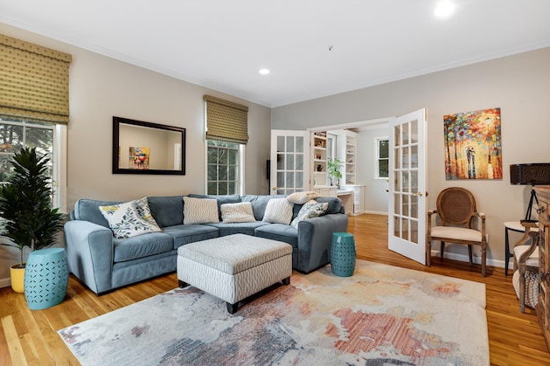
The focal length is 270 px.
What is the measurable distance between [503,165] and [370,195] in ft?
15.7

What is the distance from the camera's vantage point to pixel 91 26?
274 centimetres

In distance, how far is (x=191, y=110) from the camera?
4198 millimetres

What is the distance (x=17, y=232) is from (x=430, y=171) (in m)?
4.65

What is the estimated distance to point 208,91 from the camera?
14.5 ft

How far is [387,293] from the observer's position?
2.51m

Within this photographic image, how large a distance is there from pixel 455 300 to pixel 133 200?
3627 mm

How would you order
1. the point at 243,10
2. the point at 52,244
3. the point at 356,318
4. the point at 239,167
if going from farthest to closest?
the point at 239,167
the point at 52,244
the point at 243,10
the point at 356,318

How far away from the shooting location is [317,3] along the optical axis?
2335 mm

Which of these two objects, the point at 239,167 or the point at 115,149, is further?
the point at 239,167

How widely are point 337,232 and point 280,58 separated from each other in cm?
225

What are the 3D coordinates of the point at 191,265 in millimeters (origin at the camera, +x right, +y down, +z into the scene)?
(-735, 736, 2421)

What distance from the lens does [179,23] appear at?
105 inches

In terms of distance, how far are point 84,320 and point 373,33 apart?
361 centimetres

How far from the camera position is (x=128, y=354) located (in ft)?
5.39

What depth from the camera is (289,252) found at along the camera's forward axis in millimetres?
2658

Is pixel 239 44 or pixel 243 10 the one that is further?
pixel 239 44

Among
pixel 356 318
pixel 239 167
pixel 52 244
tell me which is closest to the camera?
pixel 356 318

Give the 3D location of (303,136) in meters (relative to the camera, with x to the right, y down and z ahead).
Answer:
(0.53, -0.85, 5.03)

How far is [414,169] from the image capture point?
3.52 metres

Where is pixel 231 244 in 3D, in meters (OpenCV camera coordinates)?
(-0.41, 0.58, 2.57)

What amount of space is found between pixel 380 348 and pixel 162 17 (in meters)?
3.22

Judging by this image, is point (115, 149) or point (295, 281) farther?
point (115, 149)
